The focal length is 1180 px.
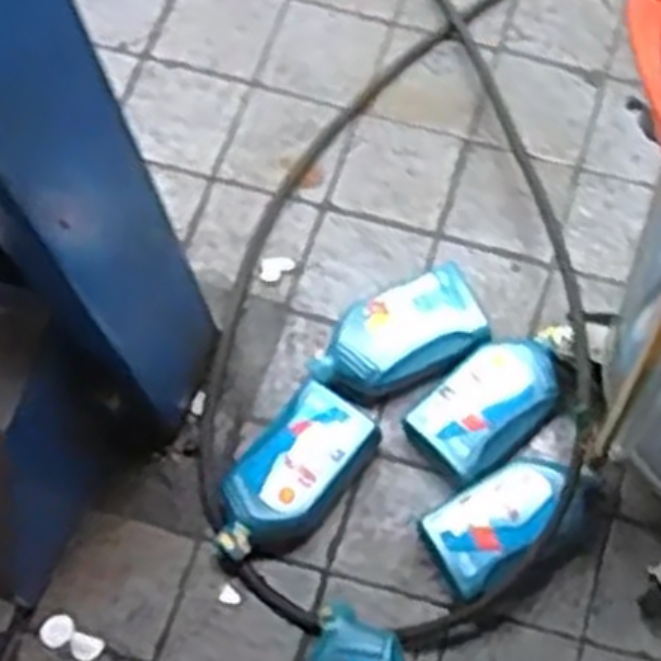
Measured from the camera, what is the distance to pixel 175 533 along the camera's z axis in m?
1.42

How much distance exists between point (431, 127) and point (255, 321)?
14.23 inches

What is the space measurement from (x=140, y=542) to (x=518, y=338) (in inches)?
19.95

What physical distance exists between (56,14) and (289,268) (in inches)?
26.53

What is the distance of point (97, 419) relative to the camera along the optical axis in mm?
1364

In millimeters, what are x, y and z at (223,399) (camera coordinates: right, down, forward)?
(-128, 86, 1490)

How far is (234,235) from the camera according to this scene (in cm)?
156.8

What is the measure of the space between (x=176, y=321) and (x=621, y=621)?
610mm

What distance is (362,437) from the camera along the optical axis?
137.5 centimetres

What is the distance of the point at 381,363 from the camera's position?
1.44m

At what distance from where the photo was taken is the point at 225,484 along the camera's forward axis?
138.0 cm

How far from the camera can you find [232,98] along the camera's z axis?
1654 mm

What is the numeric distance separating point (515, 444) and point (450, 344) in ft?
0.50

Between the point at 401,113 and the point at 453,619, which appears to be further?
the point at 401,113

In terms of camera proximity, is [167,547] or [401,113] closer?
[167,547]

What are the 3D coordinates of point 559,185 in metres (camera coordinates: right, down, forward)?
(0.309, -0.195, 1.573)

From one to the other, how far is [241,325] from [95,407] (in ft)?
0.82

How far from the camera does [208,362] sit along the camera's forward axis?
1.51m

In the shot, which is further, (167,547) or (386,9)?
(386,9)

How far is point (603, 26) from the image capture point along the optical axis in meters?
1.68

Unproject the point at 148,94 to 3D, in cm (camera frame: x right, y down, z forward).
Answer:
(-23.8, -31.5, 164.0)
